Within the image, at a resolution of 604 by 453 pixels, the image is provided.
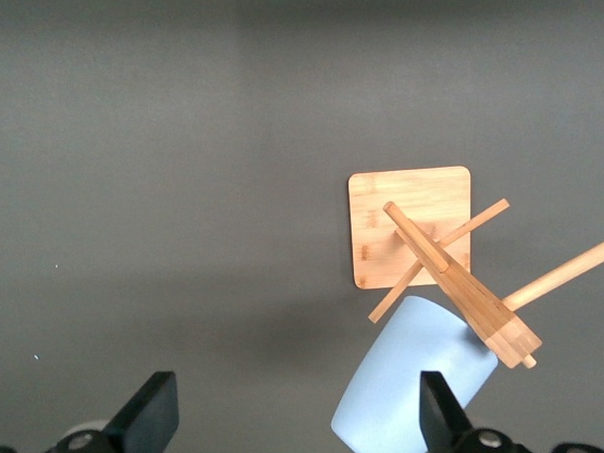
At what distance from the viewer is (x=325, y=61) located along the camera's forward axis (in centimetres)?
53.5

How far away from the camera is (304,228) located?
0.57 meters

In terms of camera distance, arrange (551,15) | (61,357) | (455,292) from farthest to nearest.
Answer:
(61,357) > (551,15) > (455,292)

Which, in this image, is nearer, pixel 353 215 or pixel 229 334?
pixel 353 215

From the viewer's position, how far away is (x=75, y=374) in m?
0.64

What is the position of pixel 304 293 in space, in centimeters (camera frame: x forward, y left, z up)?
(59.2, -0.4, -9.6)

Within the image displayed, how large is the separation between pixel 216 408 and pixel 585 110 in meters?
0.67

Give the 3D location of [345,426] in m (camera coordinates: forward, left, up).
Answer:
(0.263, -0.029, -0.130)

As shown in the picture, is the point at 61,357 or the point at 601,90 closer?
the point at 601,90

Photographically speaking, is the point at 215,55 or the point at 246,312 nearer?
the point at 215,55

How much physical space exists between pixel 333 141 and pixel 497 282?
307 millimetres

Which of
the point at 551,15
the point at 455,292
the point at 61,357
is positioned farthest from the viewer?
the point at 61,357

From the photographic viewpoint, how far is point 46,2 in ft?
1.78

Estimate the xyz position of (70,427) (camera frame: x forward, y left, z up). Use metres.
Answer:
(0.652, 0.367, -0.319)

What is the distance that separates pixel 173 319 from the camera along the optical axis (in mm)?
610

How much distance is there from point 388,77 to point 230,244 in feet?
1.01

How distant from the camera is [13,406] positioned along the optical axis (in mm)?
650

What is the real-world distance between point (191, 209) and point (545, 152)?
485 mm

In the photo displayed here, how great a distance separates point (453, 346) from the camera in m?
0.26

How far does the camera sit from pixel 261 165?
1.847 ft

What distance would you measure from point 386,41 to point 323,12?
87 millimetres

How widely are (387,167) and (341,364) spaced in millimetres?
297

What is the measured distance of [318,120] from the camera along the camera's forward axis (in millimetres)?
549
